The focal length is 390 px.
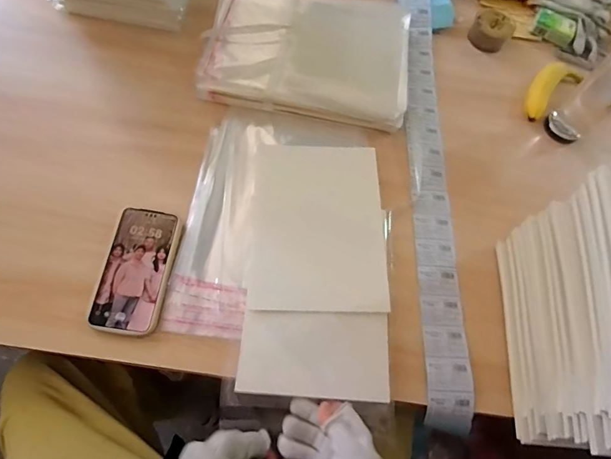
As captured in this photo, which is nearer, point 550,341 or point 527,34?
point 550,341

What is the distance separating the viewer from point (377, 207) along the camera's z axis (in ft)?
1.88

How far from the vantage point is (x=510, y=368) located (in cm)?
51.3

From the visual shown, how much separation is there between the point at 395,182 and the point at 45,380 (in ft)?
1.94

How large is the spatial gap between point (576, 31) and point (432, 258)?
1.850 ft

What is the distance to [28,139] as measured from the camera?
677 millimetres

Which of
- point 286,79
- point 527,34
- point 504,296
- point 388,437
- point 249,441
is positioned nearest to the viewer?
point 249,441

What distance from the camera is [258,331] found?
0.50m

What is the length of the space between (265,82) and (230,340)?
1.278 feet

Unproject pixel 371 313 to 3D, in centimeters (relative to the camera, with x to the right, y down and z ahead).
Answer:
(8.6, 11.0, 51.5)

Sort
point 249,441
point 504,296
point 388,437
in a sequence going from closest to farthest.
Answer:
1. point 249,441
2. point 388,437
3. point 504,296

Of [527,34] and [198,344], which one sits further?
[527,34]

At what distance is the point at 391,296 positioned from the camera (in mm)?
533

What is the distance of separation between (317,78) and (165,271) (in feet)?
1.25

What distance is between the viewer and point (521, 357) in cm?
50.1

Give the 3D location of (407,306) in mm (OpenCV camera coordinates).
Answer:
(139, 105, 532)

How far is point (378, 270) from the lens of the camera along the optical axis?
53.9 cm

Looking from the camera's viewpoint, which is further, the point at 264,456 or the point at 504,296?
the point at 504,296

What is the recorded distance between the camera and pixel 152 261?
20.25 inches

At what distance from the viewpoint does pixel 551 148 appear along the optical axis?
26.80 inches

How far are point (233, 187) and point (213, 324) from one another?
0.20 meters

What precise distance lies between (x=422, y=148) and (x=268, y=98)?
25.9cm

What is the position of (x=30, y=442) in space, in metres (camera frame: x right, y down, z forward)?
(-0.369, 0.285, 0.521)
